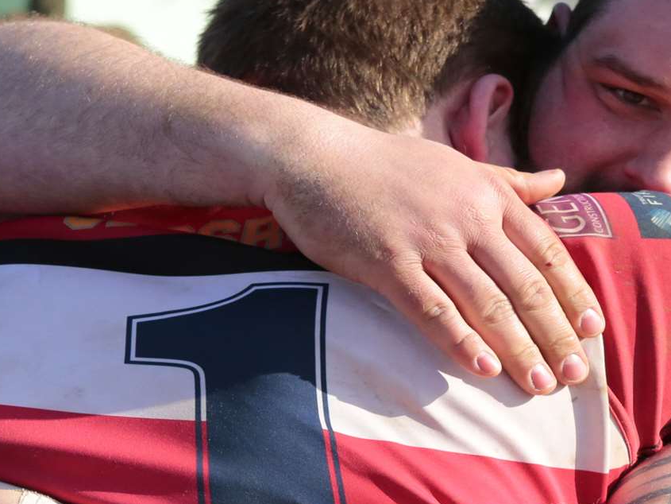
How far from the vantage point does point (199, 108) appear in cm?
196

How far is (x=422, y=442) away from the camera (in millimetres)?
1781

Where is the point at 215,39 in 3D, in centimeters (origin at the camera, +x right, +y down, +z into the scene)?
(-22, -39, 242)

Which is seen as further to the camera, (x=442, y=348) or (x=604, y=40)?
(x=604, y=40)

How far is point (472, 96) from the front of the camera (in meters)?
2.39

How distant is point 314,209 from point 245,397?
278 mm

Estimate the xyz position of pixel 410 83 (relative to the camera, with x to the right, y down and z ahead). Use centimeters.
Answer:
(13, -29, 230)

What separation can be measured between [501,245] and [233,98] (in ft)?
1.52

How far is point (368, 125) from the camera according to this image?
2252 mm

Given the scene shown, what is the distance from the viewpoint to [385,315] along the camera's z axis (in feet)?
6.07

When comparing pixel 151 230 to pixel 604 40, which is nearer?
pixel 151 230

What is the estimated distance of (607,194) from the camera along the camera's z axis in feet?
6.69

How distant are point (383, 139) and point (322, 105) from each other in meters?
0.33

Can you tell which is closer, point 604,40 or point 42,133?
point 42,133

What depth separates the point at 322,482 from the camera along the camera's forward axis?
1762 mm

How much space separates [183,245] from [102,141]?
0.22 meters

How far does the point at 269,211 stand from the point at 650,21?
98cm

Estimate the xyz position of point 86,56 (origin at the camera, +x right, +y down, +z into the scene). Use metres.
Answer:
(-0.40, -0.32, 2.13)

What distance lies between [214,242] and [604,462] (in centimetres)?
63

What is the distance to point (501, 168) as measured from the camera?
1.98 meters

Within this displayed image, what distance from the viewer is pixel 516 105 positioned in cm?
260
